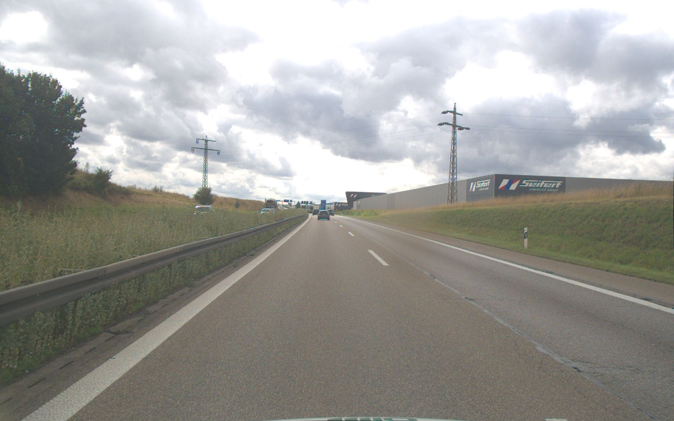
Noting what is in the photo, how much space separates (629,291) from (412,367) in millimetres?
7750

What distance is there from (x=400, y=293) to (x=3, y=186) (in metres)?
36.6

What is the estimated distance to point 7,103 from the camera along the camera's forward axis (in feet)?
117

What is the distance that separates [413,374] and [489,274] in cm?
887

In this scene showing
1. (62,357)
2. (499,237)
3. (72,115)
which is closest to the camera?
(62,357)

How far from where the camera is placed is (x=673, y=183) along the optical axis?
23.5 meters

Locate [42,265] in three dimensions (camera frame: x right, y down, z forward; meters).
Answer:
(-3.54, 0.65, 6.69)

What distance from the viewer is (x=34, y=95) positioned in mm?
41032

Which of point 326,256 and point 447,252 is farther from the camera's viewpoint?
point 447,252

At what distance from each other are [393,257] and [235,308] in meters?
10.1

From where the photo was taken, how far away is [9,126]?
39.8m

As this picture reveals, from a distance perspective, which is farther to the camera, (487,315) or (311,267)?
(311,267)

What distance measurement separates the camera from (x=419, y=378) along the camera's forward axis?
5.22 metres

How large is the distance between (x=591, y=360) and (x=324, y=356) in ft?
9.21

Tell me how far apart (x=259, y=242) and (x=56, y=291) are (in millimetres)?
17473

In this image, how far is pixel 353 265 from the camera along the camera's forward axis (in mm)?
15766

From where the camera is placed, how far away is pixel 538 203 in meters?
34.0

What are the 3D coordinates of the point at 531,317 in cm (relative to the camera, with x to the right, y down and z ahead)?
(278, 154, 833)

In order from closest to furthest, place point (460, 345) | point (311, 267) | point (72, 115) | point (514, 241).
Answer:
1. point (460, 345)
2. point (311, 267)
3. point (514, 241)
4. point (72, 115)

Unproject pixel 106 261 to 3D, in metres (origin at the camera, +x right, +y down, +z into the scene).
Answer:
(-3.08, 0.67, 7.39)

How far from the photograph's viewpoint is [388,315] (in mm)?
8279

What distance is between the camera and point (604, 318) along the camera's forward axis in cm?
835

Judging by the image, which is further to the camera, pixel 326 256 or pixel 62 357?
pixel 326 256
